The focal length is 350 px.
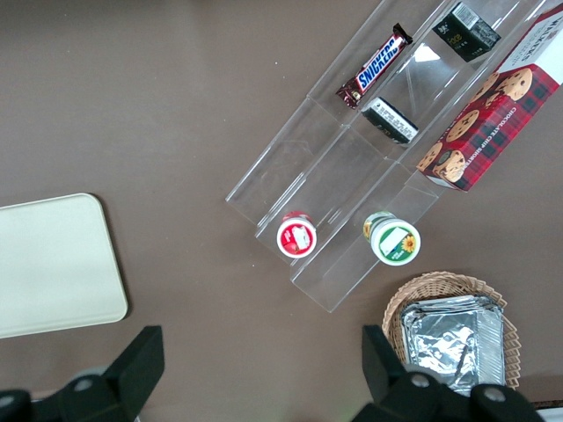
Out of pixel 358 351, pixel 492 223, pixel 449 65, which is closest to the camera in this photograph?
pixel 449 65

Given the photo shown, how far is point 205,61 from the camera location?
1.890 ft

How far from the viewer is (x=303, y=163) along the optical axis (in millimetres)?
603

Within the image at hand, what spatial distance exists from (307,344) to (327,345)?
1.50 inches

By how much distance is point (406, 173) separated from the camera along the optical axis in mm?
530

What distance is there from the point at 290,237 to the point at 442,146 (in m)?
0.234

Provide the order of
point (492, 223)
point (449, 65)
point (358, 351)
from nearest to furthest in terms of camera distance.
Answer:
1. point (449, 65)
2. point (492, 223)
3. point (358, 351)

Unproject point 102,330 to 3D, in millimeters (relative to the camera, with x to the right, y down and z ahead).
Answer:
(-357, 236, 680)

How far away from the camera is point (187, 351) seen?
0.674 metres

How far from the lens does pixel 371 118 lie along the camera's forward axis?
0.457m

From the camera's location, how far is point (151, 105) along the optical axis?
1.942 ft

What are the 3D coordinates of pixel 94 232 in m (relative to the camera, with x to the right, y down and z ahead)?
(-0.349, 0.044, 0.637)

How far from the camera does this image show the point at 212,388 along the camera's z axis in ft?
2.252

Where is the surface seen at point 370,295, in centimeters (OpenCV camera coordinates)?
(15.5, 16.2, 64.4)

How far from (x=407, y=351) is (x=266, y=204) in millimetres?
352

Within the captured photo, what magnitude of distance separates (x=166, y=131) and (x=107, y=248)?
0.243 meters

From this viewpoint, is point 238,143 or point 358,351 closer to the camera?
point 238,143

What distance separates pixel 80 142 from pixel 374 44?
52.0cm

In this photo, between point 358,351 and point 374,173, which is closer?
point 374,173

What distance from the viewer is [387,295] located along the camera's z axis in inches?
25.26

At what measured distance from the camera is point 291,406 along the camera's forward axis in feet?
2.247

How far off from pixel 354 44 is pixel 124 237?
0.519m
